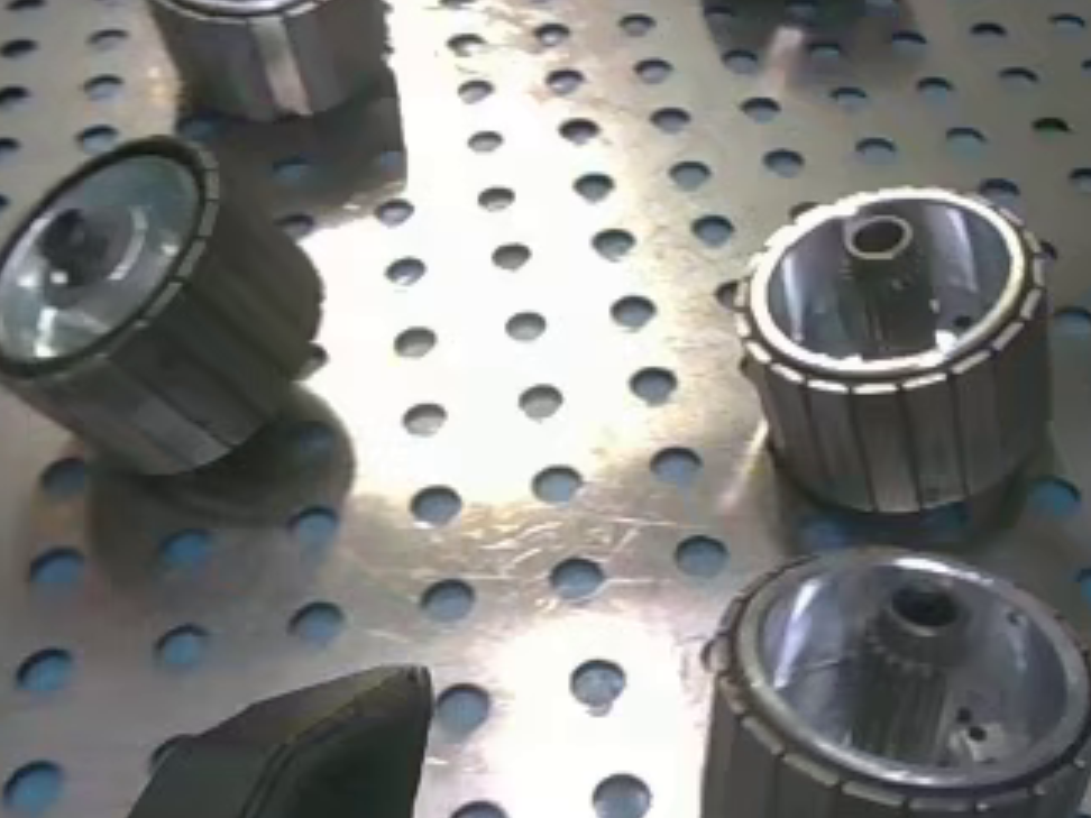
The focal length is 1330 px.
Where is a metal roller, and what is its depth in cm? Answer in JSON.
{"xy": [890, 311], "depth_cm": 16.5}
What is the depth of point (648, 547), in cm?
15.8
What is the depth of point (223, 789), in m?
0.079
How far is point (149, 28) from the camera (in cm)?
23.2
